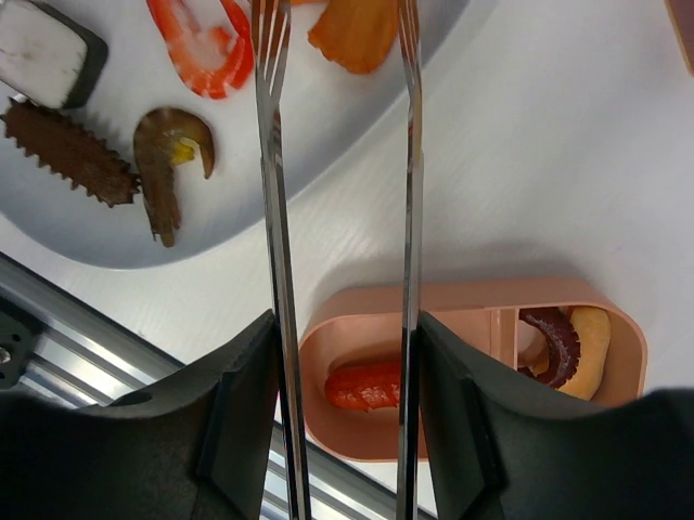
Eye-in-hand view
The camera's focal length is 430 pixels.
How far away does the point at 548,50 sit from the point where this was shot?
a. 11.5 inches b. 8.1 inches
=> b
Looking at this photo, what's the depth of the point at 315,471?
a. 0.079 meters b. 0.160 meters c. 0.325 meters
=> c
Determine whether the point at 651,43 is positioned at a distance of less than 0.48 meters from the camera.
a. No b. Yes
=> b
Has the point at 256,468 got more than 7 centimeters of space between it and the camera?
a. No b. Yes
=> b
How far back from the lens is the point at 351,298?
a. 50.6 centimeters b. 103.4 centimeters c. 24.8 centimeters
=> c
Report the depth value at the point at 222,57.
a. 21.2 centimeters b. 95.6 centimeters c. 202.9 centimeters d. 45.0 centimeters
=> a
